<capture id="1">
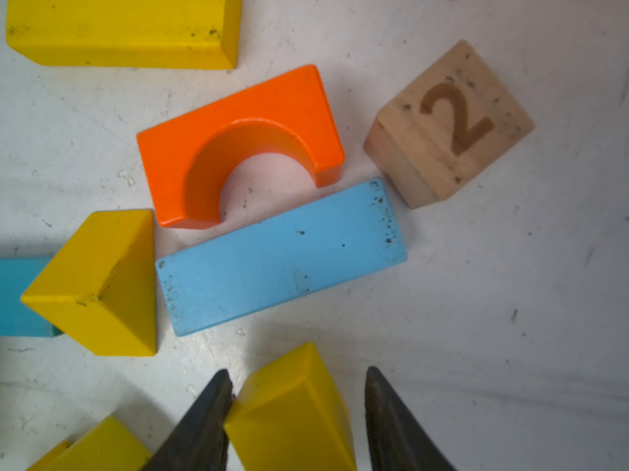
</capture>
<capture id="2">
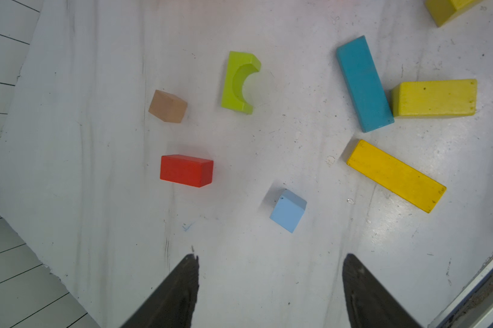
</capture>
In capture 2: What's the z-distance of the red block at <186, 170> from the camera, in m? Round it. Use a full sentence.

The depth of the red block at <186, 170> is 0.25 m.

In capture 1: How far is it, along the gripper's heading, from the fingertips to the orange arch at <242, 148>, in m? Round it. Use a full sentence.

Ignoring sideways offset, the orange arch at <242, 148> is ahead of the fingertips along the gripper's pointing direction by 0.04 m.

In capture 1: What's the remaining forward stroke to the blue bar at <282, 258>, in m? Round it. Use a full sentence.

For the fingertips to be even with the blue bar at <282, 258>, the arm must advance 0.02 m.

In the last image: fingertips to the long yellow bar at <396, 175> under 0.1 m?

no

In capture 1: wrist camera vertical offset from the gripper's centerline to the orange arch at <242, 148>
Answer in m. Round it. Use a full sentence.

On the wrist cam picture, the orange arch at <242, 148> is away from where the fingers aim, vertically, by 0.07 m up.

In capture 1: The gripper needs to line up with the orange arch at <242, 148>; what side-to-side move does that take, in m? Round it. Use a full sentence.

Seen from the wrist camera, the orange arch at <242, 148> is offset from the fingertips by 0.02 m left.

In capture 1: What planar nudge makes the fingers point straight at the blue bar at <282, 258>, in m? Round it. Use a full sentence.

The sideways and vertical offset from the gripper's axis to the blue bar at <282, 258> is 0.01 m left and 0.04 m up.

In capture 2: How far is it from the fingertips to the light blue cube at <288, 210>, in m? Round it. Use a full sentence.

Measured from the fingertips, the light blue cube at <288, 210> is 0.13 m away.

